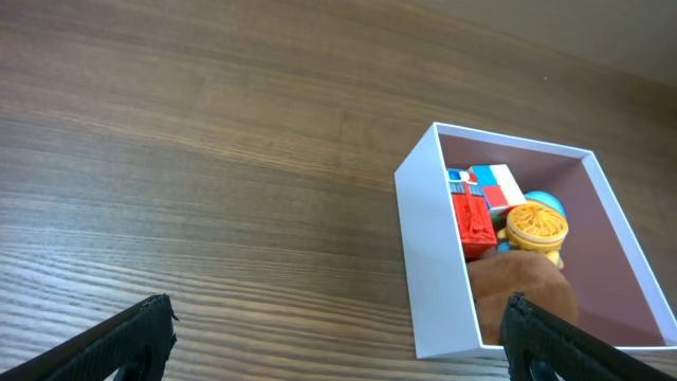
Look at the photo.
Prompt: is the box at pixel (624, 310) on the gripper's right side
(Y/N)
Response: Y

Prompt: Tell me how far the end effector's fingertips are from the brown plush bear.
Response: 241 mm away.

Prompt: How far is the box in front of your fingers, counting only the direction they point?
Response: It's 158 mm.

